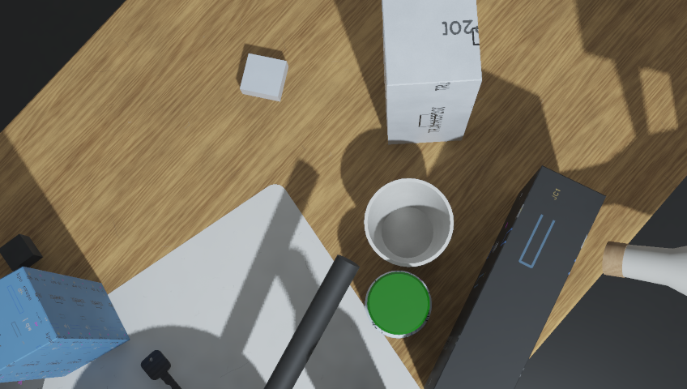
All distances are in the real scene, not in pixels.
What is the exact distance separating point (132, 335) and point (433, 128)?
36.2cm

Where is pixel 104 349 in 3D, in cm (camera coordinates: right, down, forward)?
(-23.1, 15.0, 90.8)

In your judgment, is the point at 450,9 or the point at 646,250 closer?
the point at 450,9

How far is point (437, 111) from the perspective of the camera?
32.56 inches

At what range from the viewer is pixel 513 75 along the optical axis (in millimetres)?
960

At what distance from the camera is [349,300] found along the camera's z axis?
3.058ft

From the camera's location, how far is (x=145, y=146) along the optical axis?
96.8cm

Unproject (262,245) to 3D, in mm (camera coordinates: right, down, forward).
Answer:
(-82, 52, 945)

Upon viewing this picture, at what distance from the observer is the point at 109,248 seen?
953 mm

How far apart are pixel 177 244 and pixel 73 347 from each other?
0.581ft

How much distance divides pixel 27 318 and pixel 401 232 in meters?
0.370

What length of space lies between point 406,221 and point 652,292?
3.285 ft

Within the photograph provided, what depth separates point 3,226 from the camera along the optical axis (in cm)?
96.2

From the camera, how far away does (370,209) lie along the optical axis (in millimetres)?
866

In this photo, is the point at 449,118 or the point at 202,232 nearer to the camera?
the point at 449,118

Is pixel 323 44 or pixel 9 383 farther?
pixel 323 44

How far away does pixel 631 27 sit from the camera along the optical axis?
3.153 ft

